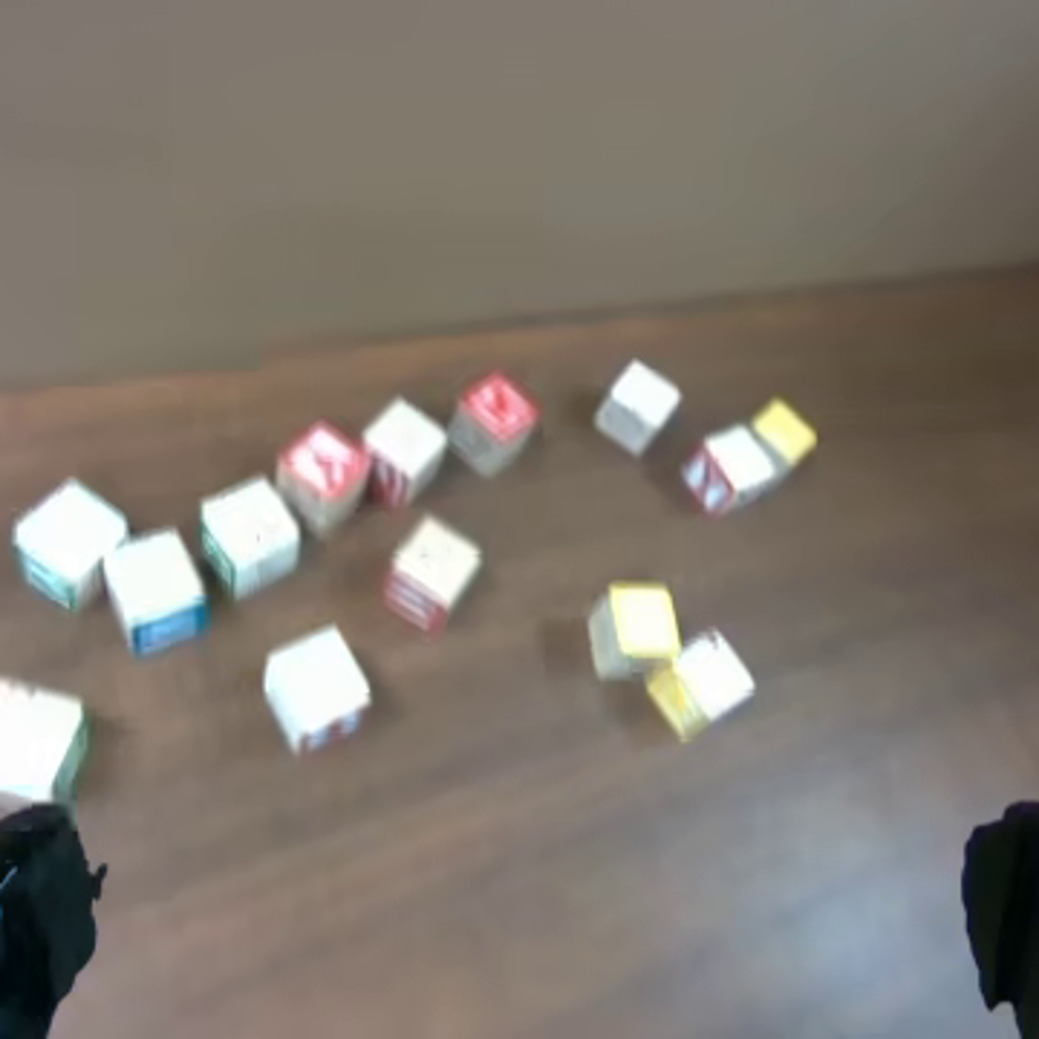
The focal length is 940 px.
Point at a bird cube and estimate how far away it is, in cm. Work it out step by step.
Pixel: (67, 532)
Edges: (33, 587), (99, 500)
Size in pixels = sqrt((99 - 33)^2 + (587 - 500)^2) = 109 px
Physical size: about 4.3 cm
Distance = focal length * physical size / size in pixels = 940 * 4.3 / 109 = 37.1 cm
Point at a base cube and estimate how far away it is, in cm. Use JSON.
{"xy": [30, 734], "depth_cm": 31.9}
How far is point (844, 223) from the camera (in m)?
0.580
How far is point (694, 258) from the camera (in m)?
0.550
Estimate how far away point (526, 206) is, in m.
0.454
